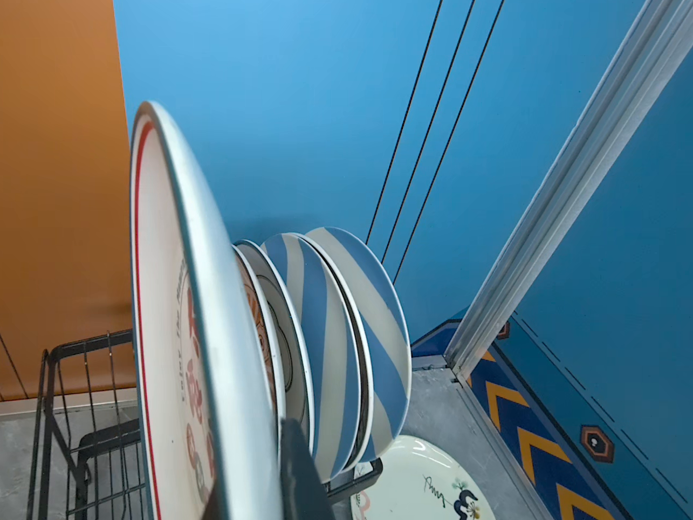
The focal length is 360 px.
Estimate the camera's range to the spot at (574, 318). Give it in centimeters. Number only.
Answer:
62.7
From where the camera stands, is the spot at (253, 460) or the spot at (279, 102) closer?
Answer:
spot at (253, 460)
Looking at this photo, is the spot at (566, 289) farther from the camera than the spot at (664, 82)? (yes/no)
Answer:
Yes
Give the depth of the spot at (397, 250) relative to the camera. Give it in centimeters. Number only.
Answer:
59.9
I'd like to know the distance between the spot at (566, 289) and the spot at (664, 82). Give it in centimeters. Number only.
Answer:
27.3
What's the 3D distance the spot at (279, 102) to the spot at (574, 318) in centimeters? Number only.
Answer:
52.2
